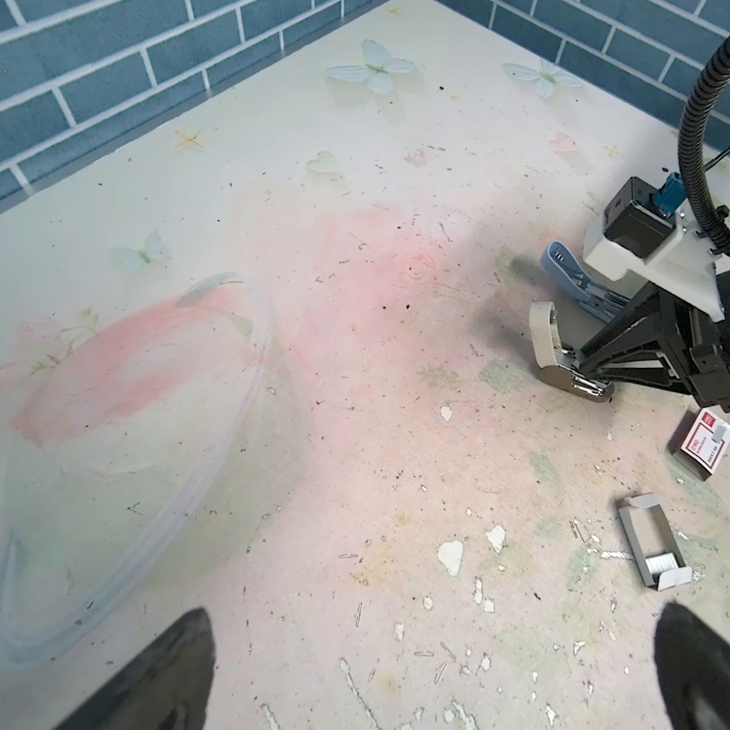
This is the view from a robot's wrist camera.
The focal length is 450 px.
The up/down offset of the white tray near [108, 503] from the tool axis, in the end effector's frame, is 11.7 centimeters down.
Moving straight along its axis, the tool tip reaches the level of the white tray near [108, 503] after 16.4 centimeters.
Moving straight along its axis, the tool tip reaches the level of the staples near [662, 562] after 16.6 centimeters.
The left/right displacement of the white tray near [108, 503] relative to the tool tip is 20.5 centimeters to the left.
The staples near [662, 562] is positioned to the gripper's right.
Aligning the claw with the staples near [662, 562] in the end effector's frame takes 17.0 centimeters to the right and 17.5 centimeters down.
